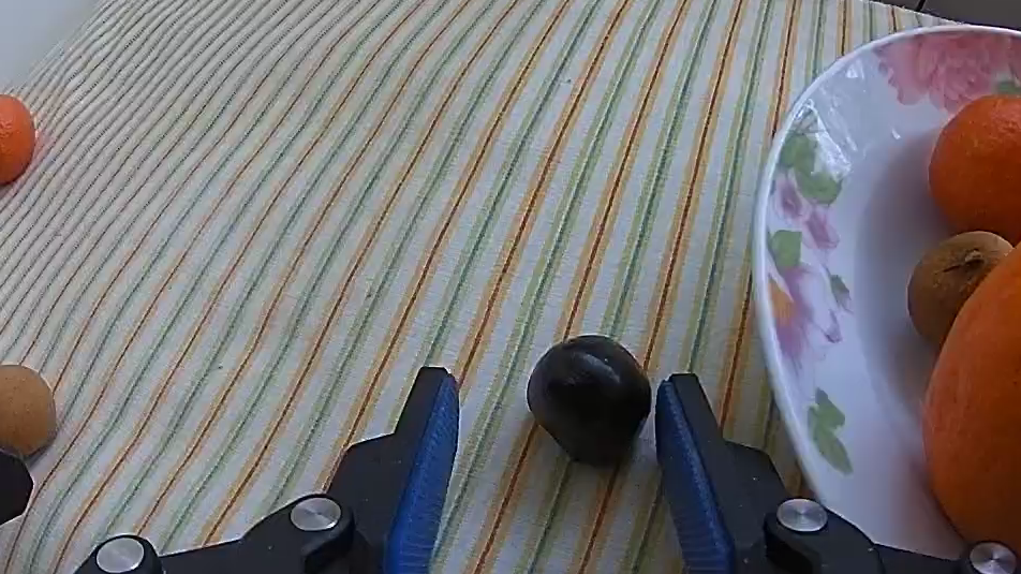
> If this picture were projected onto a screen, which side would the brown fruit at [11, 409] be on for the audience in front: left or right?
left
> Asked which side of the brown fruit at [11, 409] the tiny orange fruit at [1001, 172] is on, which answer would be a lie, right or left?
left
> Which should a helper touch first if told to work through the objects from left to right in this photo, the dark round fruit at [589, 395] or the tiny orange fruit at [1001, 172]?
the dark round fruit
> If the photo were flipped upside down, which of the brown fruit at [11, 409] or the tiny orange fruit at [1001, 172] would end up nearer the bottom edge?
the tiny orange fruit
